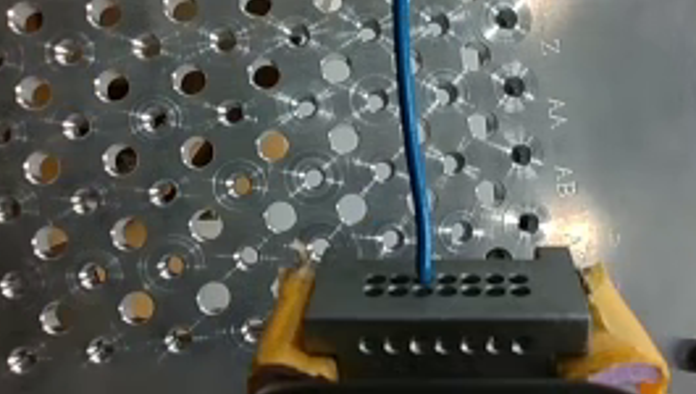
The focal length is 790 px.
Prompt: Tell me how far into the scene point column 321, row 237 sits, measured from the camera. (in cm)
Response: 22.3 cm

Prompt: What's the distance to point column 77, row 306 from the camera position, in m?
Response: 0.221 m

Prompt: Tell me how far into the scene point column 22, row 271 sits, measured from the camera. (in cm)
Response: 22.1 cm

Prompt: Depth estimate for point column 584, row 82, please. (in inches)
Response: 8.9 in

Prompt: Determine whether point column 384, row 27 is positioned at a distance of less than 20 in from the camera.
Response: yes

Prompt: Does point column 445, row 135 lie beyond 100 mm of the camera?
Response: yes

